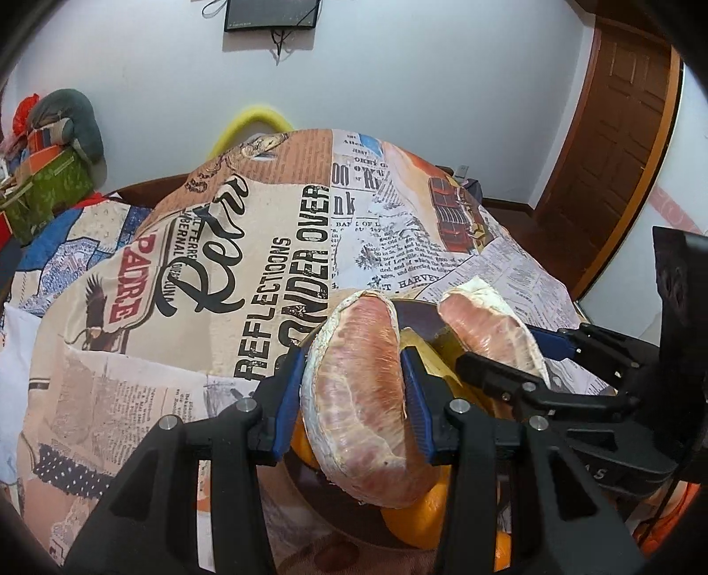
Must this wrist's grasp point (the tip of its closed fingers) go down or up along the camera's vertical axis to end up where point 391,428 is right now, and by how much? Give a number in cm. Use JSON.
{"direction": "down", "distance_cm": 1.8}

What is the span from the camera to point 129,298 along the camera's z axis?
0.202 meters

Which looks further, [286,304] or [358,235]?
[358,235]

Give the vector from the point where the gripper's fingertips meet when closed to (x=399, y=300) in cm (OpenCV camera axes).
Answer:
(3.9, -2.2, 10.1)

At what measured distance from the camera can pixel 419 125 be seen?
1.296 meters

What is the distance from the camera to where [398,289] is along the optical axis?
28.0 cm

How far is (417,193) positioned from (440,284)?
0.229m

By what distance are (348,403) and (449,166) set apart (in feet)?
5.785

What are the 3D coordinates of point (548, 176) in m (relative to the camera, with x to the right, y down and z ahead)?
(1.560, -0.876, 1.652)

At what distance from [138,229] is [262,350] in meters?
0.405

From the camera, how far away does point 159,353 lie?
0.165 m

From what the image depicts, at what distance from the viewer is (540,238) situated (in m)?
1.732

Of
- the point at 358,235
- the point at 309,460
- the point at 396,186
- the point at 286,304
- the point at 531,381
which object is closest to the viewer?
the point at 531,381

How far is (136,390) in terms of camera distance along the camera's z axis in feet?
0.451

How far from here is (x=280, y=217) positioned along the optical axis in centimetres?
36.4

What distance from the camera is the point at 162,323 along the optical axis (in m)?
0.187

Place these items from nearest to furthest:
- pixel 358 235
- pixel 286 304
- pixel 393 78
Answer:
pixel 286 304
pixel 358 235
pixel 393 78

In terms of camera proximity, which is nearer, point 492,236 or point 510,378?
point 510,378

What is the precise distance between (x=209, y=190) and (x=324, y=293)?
1.078 ft

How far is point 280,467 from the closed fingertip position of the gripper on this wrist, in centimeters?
8.8

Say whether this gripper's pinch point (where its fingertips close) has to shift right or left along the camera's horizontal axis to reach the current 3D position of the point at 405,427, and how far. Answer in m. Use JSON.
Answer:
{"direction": "right", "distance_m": 0.019}

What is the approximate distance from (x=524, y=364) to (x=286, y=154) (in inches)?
18.48

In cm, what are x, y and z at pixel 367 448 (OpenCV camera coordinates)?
(0.4, 5.8, 8.5)

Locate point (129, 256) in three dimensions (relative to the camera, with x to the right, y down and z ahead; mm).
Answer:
(-251, -33, 225)

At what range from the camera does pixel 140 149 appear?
0.920 meters

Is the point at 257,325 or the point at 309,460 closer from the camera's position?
the point at 309,460

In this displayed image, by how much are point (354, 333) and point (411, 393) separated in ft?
0.125
